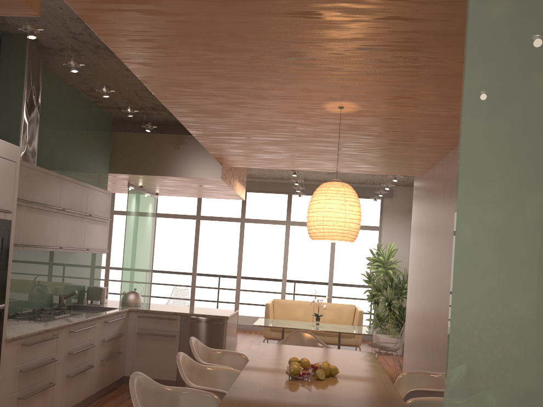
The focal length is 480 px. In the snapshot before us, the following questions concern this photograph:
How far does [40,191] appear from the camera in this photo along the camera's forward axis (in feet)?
14.3

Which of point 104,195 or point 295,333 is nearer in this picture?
point 295,333

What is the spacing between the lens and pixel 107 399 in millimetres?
4945

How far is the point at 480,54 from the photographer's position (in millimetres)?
1018

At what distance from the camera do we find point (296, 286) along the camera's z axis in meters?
10.6

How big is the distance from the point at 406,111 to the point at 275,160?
2.36m

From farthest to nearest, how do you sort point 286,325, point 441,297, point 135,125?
1. point 286,325
2. point 135,125
3. point 441,297

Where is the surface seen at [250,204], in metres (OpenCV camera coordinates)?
(-0.47, 0.02, 10.90)

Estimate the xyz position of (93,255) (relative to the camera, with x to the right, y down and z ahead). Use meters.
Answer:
(-2.32, 0.68, 6.25)

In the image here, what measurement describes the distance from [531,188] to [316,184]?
9874mm

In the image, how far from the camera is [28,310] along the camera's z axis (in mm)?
4841

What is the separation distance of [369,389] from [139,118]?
5.03 metres

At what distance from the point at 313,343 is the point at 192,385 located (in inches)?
85.7

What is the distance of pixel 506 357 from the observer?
0.94 m

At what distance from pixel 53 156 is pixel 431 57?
4.07m

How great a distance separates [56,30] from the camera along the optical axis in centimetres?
422

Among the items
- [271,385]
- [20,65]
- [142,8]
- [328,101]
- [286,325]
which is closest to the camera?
[142,8]

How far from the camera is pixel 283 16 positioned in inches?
98.0

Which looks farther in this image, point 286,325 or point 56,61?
point 286,325

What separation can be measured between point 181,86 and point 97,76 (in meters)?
2.11

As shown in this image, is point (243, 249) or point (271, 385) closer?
point (271, 385)

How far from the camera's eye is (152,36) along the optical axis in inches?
111

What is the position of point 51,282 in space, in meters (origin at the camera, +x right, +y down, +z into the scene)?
(-2.43, 0.87, 5.26)
